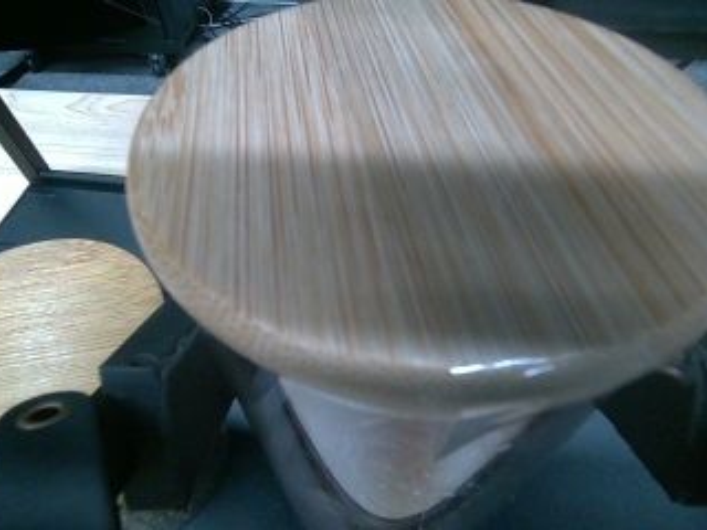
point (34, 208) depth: 10 in
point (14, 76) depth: 66 in
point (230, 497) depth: 6 in
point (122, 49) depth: 65 in
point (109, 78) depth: 67 in
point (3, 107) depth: 9 in
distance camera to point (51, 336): 4 in
